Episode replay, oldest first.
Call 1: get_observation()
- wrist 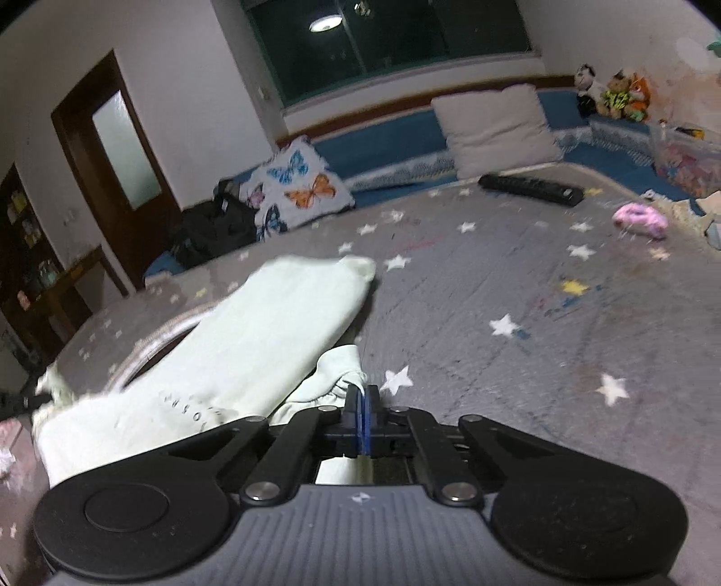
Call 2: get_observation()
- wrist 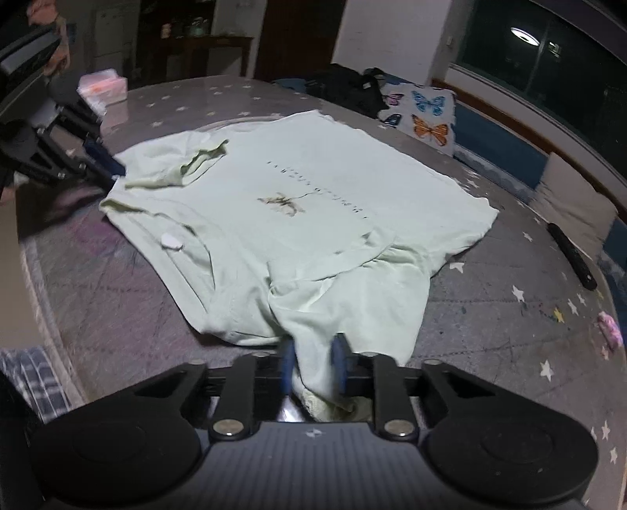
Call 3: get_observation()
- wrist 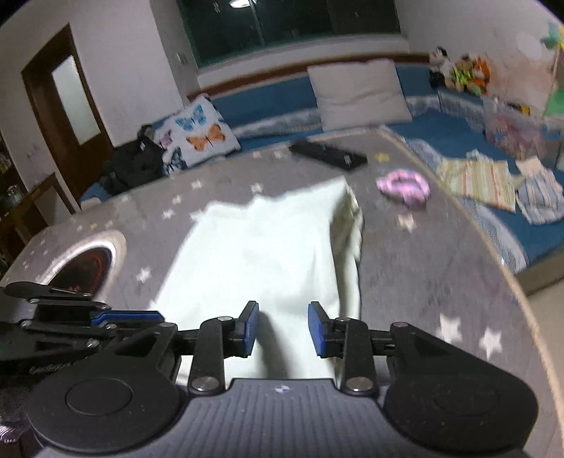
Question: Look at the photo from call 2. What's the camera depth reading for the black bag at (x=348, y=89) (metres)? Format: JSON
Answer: {"value_m": 1.45}

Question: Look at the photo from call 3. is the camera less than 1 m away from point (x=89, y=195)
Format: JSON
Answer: {"value": false}

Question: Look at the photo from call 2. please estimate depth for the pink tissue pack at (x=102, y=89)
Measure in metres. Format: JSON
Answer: {"value_m": 0.41}

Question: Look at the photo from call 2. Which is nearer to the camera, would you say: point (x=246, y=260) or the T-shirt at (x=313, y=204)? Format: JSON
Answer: {"value": "point (x=246, y=260)"}

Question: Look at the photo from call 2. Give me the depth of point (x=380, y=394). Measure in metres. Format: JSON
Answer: {"value_m": 0.07}

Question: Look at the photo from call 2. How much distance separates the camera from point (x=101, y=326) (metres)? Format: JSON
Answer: {"value_m": 0.15}

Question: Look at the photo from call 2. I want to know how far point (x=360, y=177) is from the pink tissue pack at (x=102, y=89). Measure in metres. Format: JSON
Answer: {"value_m": 0.60}

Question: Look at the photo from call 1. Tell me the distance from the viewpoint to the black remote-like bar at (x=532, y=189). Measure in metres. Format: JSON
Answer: {"value_m": 0.38}

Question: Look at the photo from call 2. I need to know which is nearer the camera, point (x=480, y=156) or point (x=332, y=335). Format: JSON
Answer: {"value": "point (x=332, y=335)"}

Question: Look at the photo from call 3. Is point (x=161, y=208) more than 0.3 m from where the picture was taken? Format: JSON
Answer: {"value": true}

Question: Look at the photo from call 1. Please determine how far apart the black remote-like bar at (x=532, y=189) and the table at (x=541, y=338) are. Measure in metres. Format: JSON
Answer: {"value_m": 0.27}

